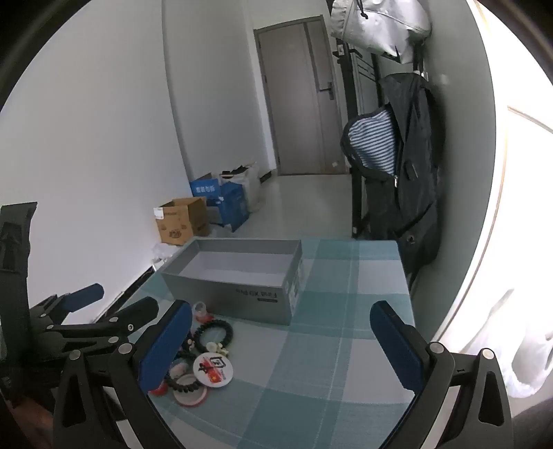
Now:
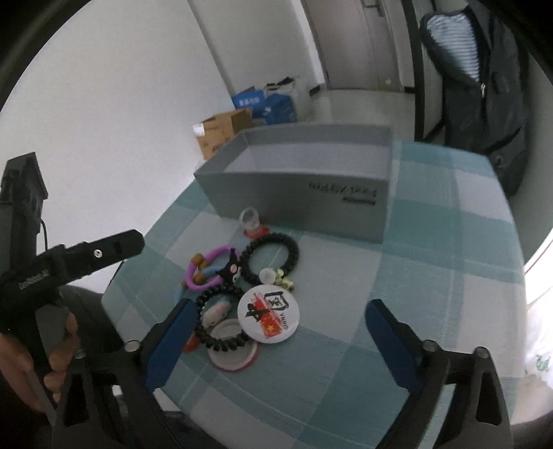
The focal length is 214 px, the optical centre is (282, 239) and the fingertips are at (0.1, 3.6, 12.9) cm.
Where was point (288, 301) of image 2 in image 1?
[225, 362]
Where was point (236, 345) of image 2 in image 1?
[193, 388]
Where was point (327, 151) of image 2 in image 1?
[252, 260]
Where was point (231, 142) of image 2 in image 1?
[187, 247]
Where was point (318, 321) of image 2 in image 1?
[245, 374]
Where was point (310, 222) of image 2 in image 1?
[241, 312]
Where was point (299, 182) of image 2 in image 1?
[229, 288]
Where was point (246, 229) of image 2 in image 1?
[198, 316]
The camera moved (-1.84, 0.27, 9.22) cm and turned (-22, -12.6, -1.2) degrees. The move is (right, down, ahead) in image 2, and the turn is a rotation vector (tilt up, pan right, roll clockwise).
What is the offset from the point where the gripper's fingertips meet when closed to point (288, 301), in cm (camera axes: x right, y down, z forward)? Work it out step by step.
Match in image 1: (225, 362)
Lens distortion: too large to triangulate
Estimated depth ≈ 14.4 cm
Right of the camera ≈ 0.5 cm
Down from the camera ≈ 4.3 cm
From the fingertips = (right, down, depth) - fingertips = (0.5, 4.3, 14.4) - (0.1, 3.6, 12.9) = (0.4, 0.7, 1.5) cm
Is that point where the fingertips would close? maybe
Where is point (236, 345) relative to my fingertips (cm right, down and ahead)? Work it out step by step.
Match in image 1: (193, 388)
Lens distortion: too large to triangulate
Estimated depth ≈ 12.6 cm
Right of the camera ≈ -3.0 cm
Down from the camera ≈ 6.9 cm
From the fingertips = (right, down, depth) - fingertips = (-3.0, 6.9, 12.6) - (0.1, 3.6, 12.9) = (-3.1, 3.3, -0.3) cm
Is that point where the fingertips would close? no
